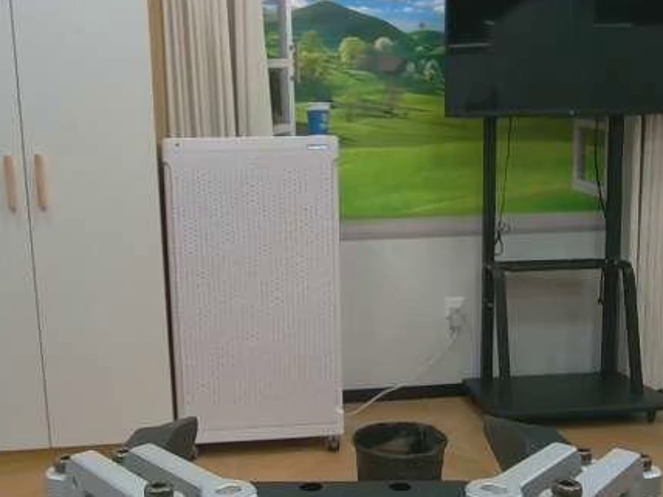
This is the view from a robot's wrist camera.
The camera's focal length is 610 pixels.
Who's farther from the camera here, the point at (x=542, y=372) or the point at (x=68, y=277)? -> the point at (x=542, y=372)
Determine whether the point at (x=556, y=186) or the point at (x=110, y=299) is closer to the camera. -> the point at (x=110, y=299)
which is deeper the point at (x=327, y=5) or the point at (x=96, y=315) -> the point at (x=327, y=5)
what depth is the point at (x=222, y=82) at -> 7.3ft
How far would I have to move to get from the point at (x=110, y=299) to the point at (x=327, y=5) in a straight line? -> 4.6ft
What is the true 3D distance from the point at (x=222, y=82) to the point at (x=68, y=277)? -> 2.9ft
What is the direct line distance between the point at (x=556, y=186) and the point at (x=542, y=372)? -> 2.6ft
